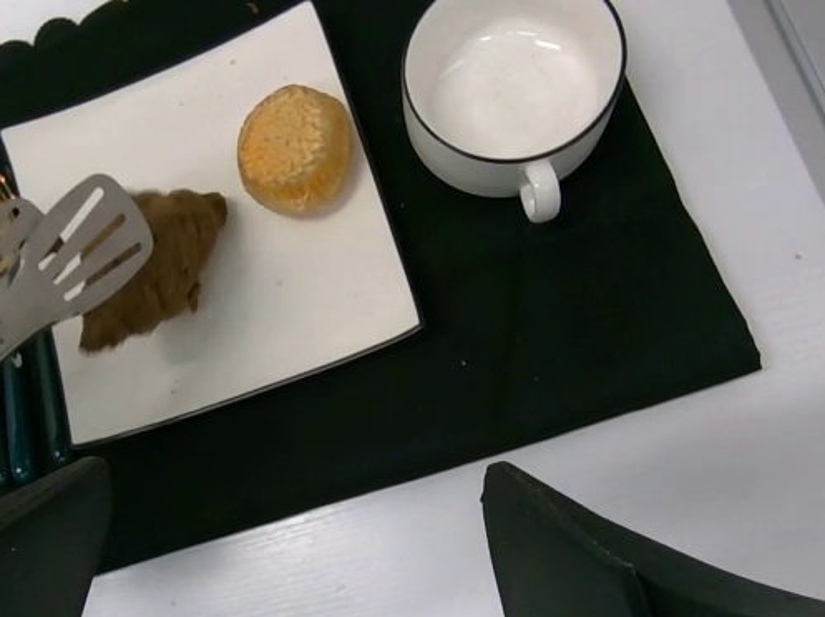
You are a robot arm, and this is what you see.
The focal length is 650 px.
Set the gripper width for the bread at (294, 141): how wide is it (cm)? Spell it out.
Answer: six centimetres
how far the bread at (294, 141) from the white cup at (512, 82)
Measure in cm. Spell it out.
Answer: thirteen centimetres
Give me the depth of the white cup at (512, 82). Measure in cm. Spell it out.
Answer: thirty-six centimetres
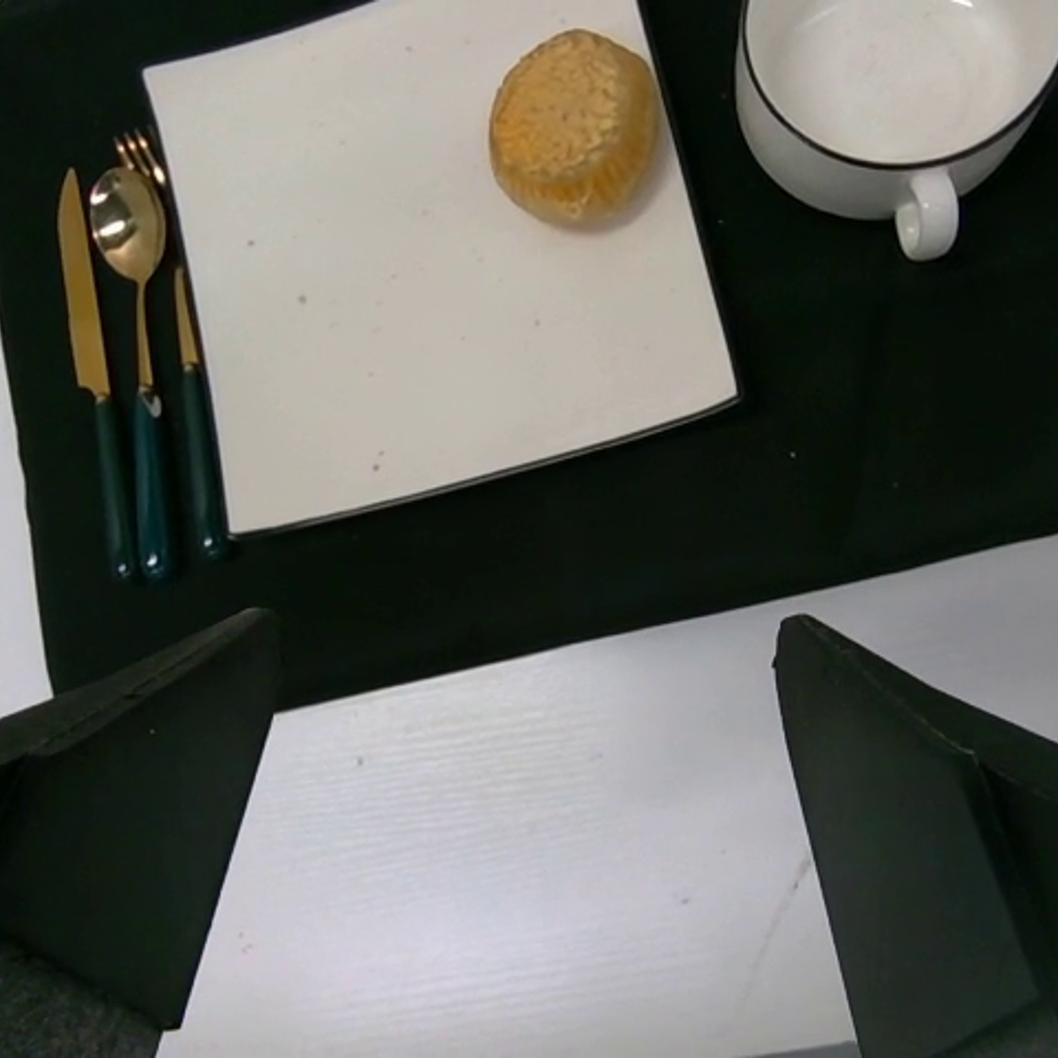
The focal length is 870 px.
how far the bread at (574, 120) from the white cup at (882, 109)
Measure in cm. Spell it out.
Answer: twelve centimetres
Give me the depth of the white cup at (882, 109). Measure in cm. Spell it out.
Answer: thirty-three centimetres
